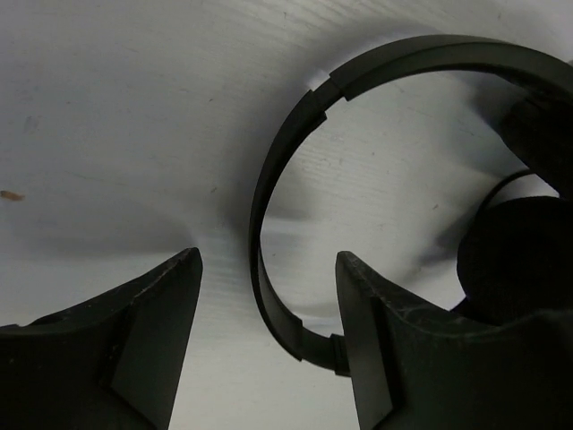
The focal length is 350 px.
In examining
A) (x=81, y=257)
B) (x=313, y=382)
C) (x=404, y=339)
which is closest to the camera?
(x=404, y=339)

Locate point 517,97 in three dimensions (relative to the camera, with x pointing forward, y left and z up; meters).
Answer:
(0.155, -0.106, 0.054)

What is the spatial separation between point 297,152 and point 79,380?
106 mm

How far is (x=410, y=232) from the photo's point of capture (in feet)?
0.613

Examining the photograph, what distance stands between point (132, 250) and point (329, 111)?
0.098 meters

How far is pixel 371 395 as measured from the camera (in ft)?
0.312

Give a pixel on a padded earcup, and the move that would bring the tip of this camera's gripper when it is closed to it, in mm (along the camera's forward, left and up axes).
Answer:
(515, 261), offset (15, -117, -3)

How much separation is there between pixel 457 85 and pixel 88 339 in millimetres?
156

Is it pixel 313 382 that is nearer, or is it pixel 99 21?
pixel 99 21

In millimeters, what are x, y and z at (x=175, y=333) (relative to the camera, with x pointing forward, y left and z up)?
(120, 36, -39)

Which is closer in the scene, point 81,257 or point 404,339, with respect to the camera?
point 404,339

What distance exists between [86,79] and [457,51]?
0.118m

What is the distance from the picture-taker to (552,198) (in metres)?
0.160

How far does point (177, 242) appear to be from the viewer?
151 mm

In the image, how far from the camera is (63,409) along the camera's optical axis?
0.209 ft

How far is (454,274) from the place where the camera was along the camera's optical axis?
0.220 meters

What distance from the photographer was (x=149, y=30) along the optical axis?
0.345 ft

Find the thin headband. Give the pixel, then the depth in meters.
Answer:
(265,188), 0.127 meters

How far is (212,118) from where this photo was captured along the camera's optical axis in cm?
12.5
